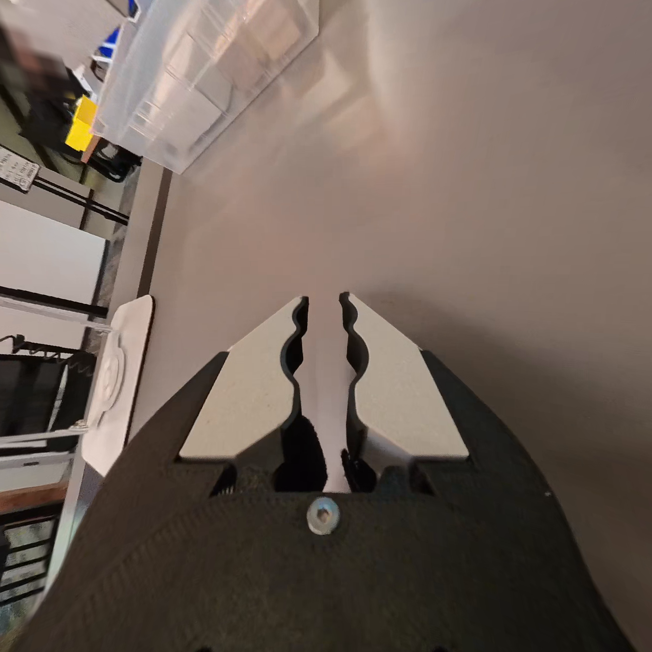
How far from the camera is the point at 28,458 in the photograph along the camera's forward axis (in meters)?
2.70

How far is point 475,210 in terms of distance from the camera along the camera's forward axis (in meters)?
0.13

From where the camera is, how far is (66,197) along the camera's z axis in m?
1.50

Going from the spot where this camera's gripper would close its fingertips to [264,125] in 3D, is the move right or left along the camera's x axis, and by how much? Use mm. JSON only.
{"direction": "left", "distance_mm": 62}

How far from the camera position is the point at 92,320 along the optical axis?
12.095ft

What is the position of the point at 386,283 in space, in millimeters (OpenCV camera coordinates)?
(33, -23, 150)

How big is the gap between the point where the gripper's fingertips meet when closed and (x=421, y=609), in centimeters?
12.6

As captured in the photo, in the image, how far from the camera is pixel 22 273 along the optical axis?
10.698 ft

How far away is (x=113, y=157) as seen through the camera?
2290 mm

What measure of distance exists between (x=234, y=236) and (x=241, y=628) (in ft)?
0.89

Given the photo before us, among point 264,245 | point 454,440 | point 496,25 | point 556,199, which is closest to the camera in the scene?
point 454,440

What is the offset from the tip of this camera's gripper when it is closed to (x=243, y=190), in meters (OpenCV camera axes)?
(-0.082, -0.120, 0.122)

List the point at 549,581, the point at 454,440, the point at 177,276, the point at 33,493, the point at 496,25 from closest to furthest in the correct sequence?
the point at 549,581 → the point at 454,440 → the point at 496,25 → the point at 177,276 → the point at 33,493

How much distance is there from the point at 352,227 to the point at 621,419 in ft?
0.48

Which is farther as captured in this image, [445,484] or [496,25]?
[496,25]

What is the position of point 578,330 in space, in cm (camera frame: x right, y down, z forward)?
(8.9, 0.2, 9.7)

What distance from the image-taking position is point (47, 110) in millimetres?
1929

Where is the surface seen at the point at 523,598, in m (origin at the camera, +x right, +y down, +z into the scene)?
(0.029, 0.040, 0.040)

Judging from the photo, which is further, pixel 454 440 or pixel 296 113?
pixel 296 113

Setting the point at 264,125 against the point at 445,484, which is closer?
the point at 445,484

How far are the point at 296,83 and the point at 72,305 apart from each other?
6.257 feet

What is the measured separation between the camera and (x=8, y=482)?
261.4 centimetres

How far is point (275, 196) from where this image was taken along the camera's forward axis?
0.774ft

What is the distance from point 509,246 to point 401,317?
0.06 m

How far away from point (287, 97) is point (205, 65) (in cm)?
9.0

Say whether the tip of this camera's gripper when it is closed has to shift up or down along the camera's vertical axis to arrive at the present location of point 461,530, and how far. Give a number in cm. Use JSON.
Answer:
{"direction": "down", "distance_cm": 5.1}

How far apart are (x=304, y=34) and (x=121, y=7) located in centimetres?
16.0
